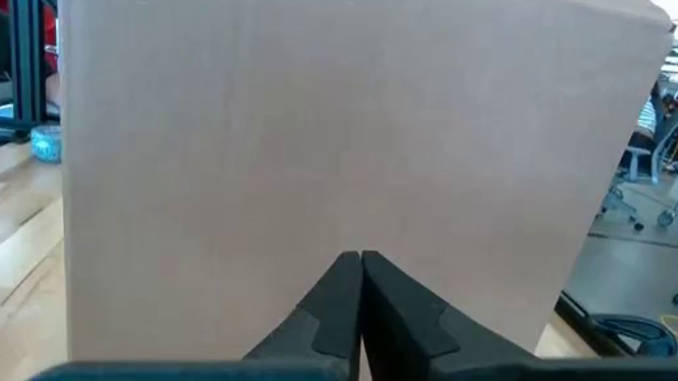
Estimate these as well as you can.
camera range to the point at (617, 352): 43.2 cm
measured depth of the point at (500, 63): 17.5 cm
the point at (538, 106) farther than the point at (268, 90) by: 2.5 cm
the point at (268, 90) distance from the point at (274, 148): 2.3 cm
